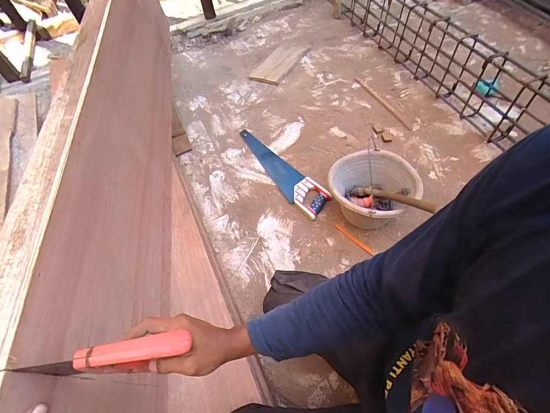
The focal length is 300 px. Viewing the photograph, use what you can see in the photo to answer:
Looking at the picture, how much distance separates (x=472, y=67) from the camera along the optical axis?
1.293 meters

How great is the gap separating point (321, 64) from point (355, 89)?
0.285m

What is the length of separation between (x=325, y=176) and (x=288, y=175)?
5.57 inches

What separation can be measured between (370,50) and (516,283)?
1.619 m

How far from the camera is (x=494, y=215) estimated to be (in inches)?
9.66

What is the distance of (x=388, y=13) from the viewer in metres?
1.500

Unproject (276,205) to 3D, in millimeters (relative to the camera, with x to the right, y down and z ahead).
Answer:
(7, -5, 1096)

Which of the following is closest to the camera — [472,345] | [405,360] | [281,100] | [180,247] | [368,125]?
[472,345]

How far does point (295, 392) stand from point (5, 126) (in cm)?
148.5

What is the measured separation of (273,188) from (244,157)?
0.204 meters

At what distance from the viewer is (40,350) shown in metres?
0.379

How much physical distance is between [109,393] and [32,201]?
1.061 ft

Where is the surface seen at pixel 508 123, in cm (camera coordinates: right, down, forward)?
(84.5, -29.9, 109.9)

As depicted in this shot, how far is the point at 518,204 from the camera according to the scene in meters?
0.228

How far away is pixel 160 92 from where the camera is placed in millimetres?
1208

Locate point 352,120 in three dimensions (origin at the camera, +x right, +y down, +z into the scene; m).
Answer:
(0.322, -0.357, 1.254)

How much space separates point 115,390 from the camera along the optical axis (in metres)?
0.492

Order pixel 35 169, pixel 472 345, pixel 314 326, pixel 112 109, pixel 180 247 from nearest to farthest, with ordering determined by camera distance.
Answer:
pixel 472 345 → pixel 314 326 → pixel 35 169 → pixel 112 109 → pixel 180 247

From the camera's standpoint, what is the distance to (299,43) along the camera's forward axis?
1.708 metres

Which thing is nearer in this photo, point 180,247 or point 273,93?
point 180,247

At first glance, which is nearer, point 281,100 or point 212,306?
point 212,306

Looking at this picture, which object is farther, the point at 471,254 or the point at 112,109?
the point at 112,109

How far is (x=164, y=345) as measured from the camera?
0.370 meters
